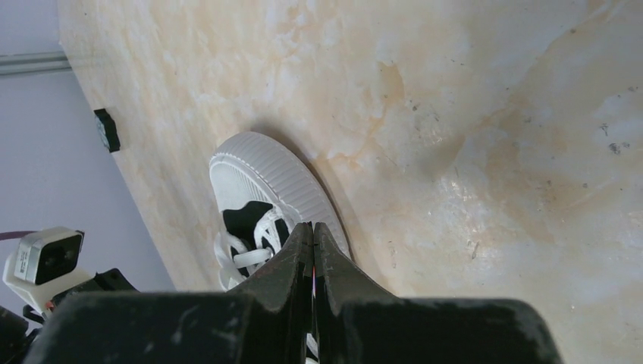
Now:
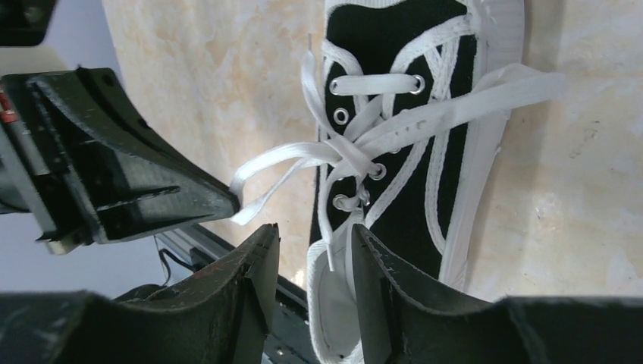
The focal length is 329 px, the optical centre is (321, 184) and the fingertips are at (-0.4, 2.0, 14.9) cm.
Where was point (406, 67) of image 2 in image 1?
[261, 244]
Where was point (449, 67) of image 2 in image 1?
[277, 240]
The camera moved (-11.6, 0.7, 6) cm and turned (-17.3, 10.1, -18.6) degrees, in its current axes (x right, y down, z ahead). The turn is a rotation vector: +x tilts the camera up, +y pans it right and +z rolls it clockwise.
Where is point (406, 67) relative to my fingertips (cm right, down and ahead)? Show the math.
In image 1: (261, 244)
Lens distortion: small
Without the rotation = (261, 244) rotated by (17.3, -10.1, 18.6) degrees = (198, 112)
Shift in x = 198 - 406 = -208 px
Pixels from centre = 198 - 321 = -123 px
Depth = (focal length × move right - pixels from centre × move ahead) / shift = (329 × (-11.6) - (-123) × 6) / (-208) = (-3816.4 - (-738)) / (-208) = -3078.4 / (-208) = 14.8 cm
Right of the camera = (x - centre x) × depth / focal length = (406 - 321) × 14.8 / 329 = 3.8 cm
Down from the camera = (y - centre y) × depth / focal length = (67 - 184) × 14.8 / 329 = -5.3 cm
From the fingertips = (right, down, depth) - fingertips = (3.8, -5.3, 14.8) - (-0.4, 2.0, 14.9) = (4.2, -7.3, -0.1) cm
Between the fingers? no
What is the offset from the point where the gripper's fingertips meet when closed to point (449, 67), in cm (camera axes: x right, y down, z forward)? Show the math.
In image 1: (277, 240)
Lens distortion: small
Without the rotation = (277, 240) rotated by (17.3, -10.1, 18.6) degrees = (216, 114)
Shift in x = 216 - 449 = -233 px
Pixels from centre = 216 - 321 = -105 px
Depth = (focal length × move right - pixels from centre × move ahead) / shift = (329 × (-11.6) - (-105) × 6) / (-233) = (-3816.4 - (-630)) / (-233) = -3186.4 / (-233) = 13.7 cm
Right of the camera = (x - centre x) × depth / focal length = (449 - 321) × 13.7 / 329 = 5.3 cm
Down from the camera = (y - centre y) × depth / focal length = (67 - 184) × 13.7 / 329 = -4.9 cm
From the fingertips = (right, down, depth) - fingertips = (5.3, -4.9, 13.7) - (-0.4, 2.0, 14.9) = (5.7, -6.9, -1.2) cm
Between the fingers? no
